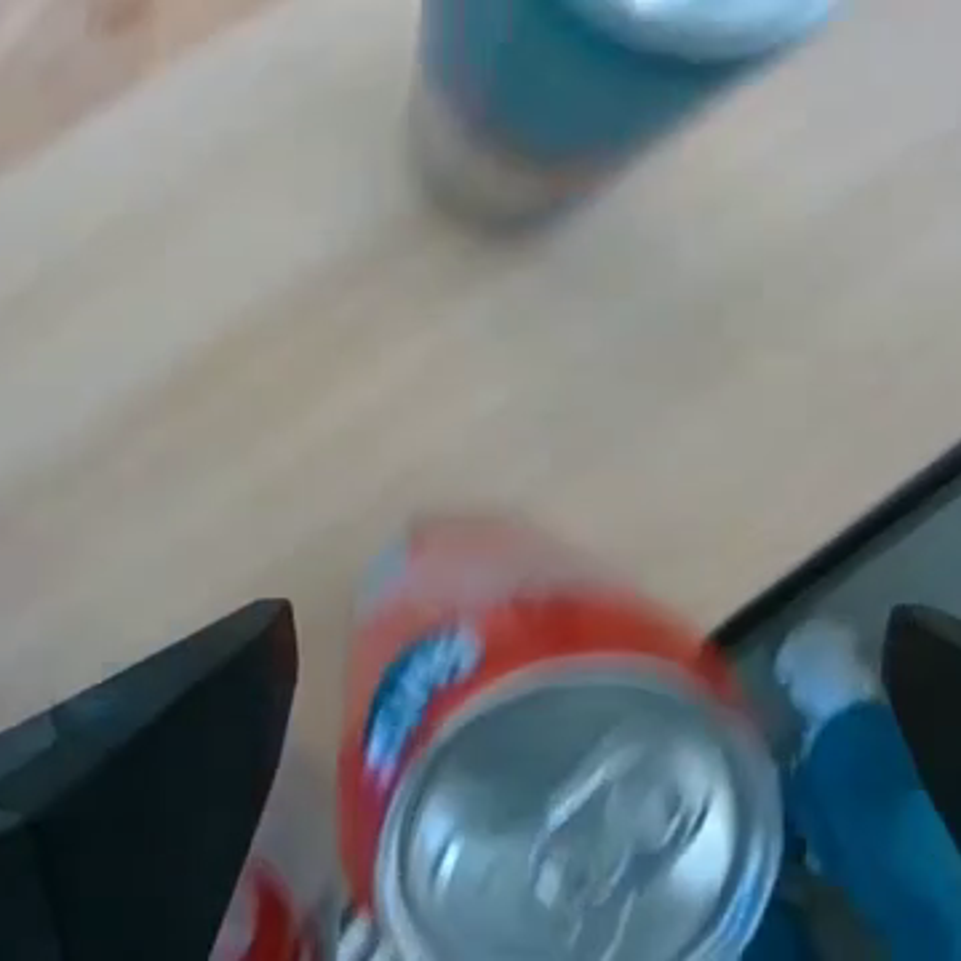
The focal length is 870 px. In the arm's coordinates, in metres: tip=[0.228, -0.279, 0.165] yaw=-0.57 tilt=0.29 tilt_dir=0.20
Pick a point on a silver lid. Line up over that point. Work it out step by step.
Silver lid: pixel (575, 804)
Going straight down, the gripper lands at: (594, 639)
Error right in the image: about -0.003 m
Error up in the image: about -0.021 m
Image right, in the arm's axes = (cos(yaw), sin(yaw)) = (cos(-0.57), sin(-0.57)) = (0.842, -0.540)
Image up, in the arm's axes = (-sin(yaw), cos(yaw)) = (0.540, 0.842)
Move = error right * image right + error up * image up = -0.003 * (0.842, -0.540) + (-0.021) * (0.540, 0.842) = (-0.014, -0.016) m
Target = tip + move = (0.228, -0.279) + (-0.014, -0.016) = (0.214, -0.295) m
Length of the move = sqrt((-0.014)^2 + (-0.016)^2) = 0.021 m
Lined up before the move (within 0.02 m)? 0.021 >= 0.02, so no
